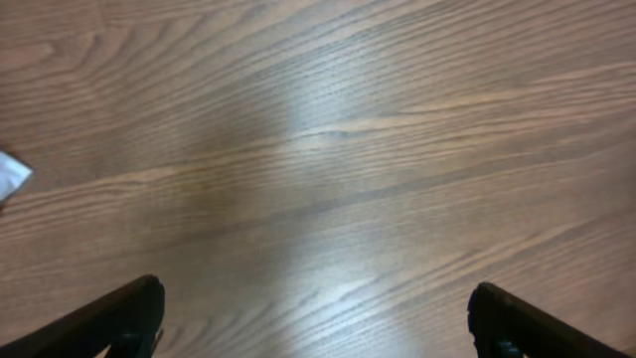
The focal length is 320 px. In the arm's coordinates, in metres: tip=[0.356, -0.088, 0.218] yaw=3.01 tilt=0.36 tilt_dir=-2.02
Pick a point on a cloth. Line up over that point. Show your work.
Cloth: pixel (16, 172)
Going straight down, the gripper lands at: (291, 188)
Error right in the picture ≈ -0.238 m
Error up in the picture ≈ 0.016 m
Picture right, in the arm's axes = (cos(yaw), sin(yaw)) = (cos(3.01), sin(3.01)) = (-0.991, 0.131)
Picture up, in the arm's axes = (-sin(yaw), cos(yaw)) = (-0.131, -0.991)
Move = error right × picture right + error up × picture up = -0.238 × (-0.991, 0.131) + 0.016 × (-0.131, -0.991) = (0.234, -0.047) m
Goal = tip + move = (0.356, -0.088) + (0.234, -0.047) = (0.590, -0.135) m
Length of the move = √(0.234² + (-0.047)²) = 0.239 m
Lined up to begin with (within 0.02 m)? 0.239 ≥ 0.02, so no
